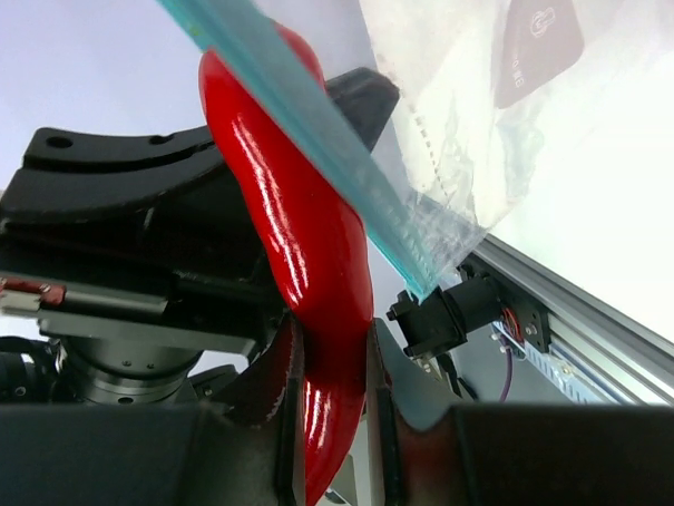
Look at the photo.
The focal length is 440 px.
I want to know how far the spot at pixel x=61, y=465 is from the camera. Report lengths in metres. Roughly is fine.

0.03 m

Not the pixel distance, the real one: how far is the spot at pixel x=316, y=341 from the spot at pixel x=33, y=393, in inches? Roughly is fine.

5 in

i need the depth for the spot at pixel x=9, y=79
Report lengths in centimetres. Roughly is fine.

62 cm

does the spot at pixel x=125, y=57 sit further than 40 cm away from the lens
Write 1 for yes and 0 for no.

1

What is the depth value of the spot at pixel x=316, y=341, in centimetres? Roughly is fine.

11 cm

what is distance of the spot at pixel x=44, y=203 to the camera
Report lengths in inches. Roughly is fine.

5 in

